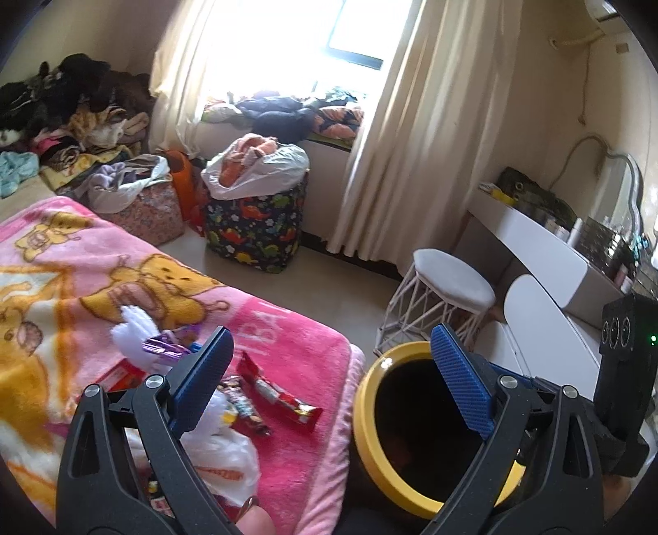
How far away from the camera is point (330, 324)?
109.5 centimetres

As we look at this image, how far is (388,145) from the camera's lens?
1.103 meters

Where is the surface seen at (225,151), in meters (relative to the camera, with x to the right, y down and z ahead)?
(-0.494, -0.525, 1.058)

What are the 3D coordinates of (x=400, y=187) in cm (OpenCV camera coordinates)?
(36.2, -37.6, 120.6)

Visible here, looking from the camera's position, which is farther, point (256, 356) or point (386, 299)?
point (386, 299)

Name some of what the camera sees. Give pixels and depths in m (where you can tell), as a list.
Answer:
- white wire stool [450,288]
- pink blanket [288,342]: 0.319 m
- dinosaur-print basket [255,226]: 1.099 m
- yellow-rimmed black bin [372,428]: 0.214 m
- white dressing table [547,247]
- red snack wrapper [284,397]: 0.232 m

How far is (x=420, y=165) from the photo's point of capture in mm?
1175

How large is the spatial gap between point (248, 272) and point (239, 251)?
0.116m

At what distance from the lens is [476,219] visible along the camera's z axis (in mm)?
1229

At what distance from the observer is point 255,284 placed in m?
1.172

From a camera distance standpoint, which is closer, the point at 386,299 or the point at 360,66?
the point at 386,299

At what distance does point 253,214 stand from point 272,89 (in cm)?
101.9

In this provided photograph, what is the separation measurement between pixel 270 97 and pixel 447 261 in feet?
4.586

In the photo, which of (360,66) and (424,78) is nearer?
(424,78)

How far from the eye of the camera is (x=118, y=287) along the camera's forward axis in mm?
258

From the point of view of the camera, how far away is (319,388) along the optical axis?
0.901 feet

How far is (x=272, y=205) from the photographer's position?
105.9 centimetres

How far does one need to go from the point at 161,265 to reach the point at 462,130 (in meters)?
1.286
